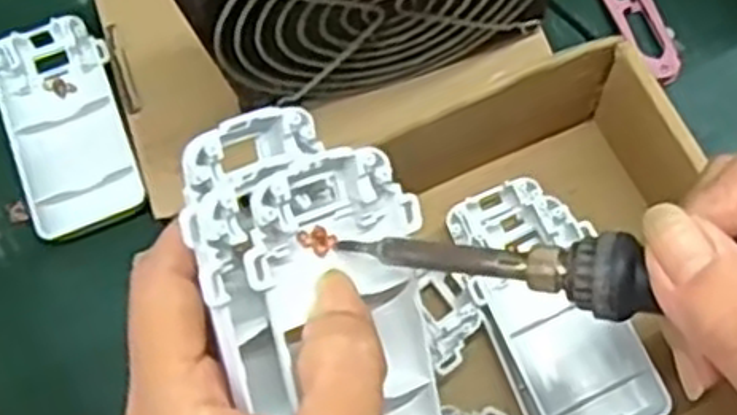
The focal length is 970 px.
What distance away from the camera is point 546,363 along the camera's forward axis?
0.365 m

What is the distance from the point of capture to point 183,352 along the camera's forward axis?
268 mm

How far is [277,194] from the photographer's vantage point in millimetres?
260

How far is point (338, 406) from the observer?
25.1cm

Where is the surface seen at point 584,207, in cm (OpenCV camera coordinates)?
(9.2, 0.0, 40.3)

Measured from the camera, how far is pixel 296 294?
27.8 centimetres

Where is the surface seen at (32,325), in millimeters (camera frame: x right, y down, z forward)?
(-134, 47, 412)

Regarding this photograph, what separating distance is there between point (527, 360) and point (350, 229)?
0.386ft

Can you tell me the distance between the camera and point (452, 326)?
380 mm

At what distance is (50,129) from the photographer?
1.412 ft

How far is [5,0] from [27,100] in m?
0.056

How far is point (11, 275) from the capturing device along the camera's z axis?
1.370 feet

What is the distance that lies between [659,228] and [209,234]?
0.377 feet

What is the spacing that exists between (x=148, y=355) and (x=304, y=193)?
0.060 meters

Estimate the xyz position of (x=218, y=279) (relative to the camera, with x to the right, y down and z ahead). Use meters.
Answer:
(-0.038, 0.018, 0.257)

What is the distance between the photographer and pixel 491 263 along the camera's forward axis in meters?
0.262
